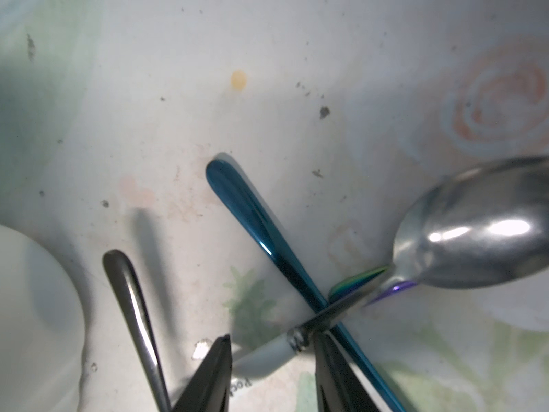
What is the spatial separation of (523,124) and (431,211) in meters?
0.039

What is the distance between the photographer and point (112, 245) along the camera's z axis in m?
0.098

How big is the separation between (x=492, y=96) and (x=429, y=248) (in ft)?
0.162

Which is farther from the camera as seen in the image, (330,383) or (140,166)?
(140,166)

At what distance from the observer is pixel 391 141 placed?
0.083 metres

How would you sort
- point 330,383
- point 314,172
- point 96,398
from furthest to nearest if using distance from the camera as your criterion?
1. point 96,398
2. point 314,172
3. point 330,383

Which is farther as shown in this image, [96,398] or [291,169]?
[96,398]

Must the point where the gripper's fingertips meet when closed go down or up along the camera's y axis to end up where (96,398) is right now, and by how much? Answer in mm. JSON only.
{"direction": "down", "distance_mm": 38}

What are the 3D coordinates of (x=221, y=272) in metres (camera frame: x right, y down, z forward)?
(-0.022, 0.026, 0.095)

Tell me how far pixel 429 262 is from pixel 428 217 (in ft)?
0.045

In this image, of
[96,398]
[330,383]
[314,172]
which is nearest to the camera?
[330,383]

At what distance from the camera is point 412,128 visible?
3.20 inches

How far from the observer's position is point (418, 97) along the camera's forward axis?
3.14 inches

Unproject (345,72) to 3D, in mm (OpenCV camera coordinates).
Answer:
(24, -42, 81)

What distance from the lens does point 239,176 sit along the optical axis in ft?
0.289

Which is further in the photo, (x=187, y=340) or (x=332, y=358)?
(x=187, y=340)

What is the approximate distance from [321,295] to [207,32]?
10.0 cm

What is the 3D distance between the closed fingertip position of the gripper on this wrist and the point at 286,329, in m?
0.009

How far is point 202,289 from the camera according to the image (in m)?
0.097

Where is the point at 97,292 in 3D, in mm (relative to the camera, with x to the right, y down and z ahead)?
(-81, 37, 102)

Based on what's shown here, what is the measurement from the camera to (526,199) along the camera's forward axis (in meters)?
0.069

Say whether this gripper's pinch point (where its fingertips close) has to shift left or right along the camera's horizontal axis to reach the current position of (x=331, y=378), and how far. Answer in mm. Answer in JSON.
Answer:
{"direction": "right", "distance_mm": 20}

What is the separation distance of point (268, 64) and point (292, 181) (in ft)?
0.129

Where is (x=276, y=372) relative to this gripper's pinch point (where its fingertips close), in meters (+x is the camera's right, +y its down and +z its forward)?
(0.004, 0.015, 0.005)

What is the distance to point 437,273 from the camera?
3.06 inches

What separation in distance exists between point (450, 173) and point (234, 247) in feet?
0.268

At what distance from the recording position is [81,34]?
0.287ft
